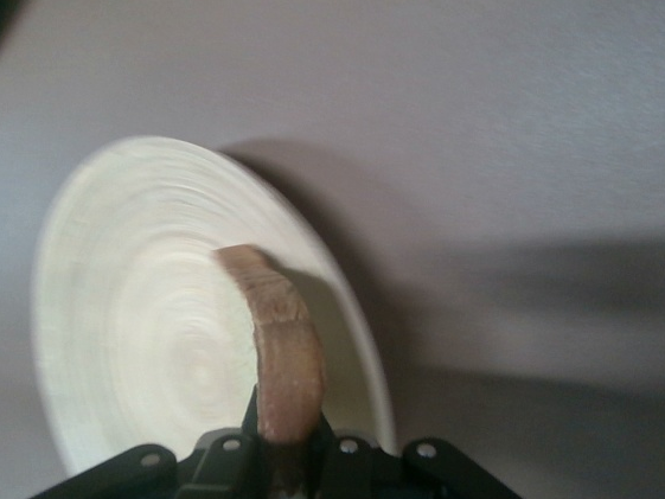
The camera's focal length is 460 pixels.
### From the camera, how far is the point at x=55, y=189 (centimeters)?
The camera is 39.2 cm from the point at x=55, y=189.

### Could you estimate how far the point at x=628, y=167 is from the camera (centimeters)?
Somewhere near 17.3 cm.

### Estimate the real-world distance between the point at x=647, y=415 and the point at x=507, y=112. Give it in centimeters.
roughly 13.2 cm

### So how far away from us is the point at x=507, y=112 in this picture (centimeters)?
Somewhere near 19.3 cm.

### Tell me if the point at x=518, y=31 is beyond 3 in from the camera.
Yes

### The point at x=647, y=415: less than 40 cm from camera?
Yes

